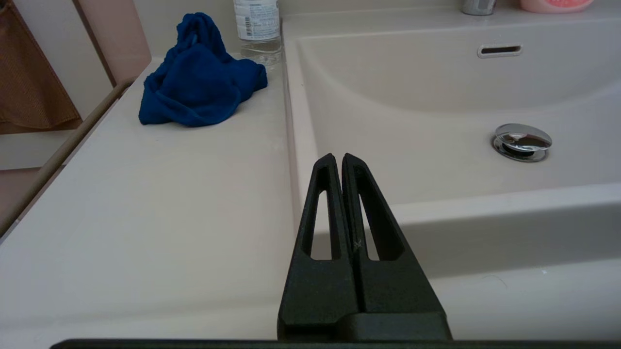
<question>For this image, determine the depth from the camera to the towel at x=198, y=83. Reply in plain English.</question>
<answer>About 0.349 m from the camera.</answer>
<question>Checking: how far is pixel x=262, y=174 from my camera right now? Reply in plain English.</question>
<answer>It's about 0.284 m away.</answer>
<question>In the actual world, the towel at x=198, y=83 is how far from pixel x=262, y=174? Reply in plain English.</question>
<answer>Estimated: 0.145 m.</answer>
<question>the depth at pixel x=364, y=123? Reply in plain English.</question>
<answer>Roughly 0.435 m from the viewpoint.</answer>
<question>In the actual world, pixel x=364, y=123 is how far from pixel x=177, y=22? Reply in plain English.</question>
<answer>Looks like 0.332 m.</answer>
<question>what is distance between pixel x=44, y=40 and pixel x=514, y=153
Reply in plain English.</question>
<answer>0.701 m or so.</answer>
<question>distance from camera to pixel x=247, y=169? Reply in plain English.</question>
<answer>0.290 m, roughly.</answer>
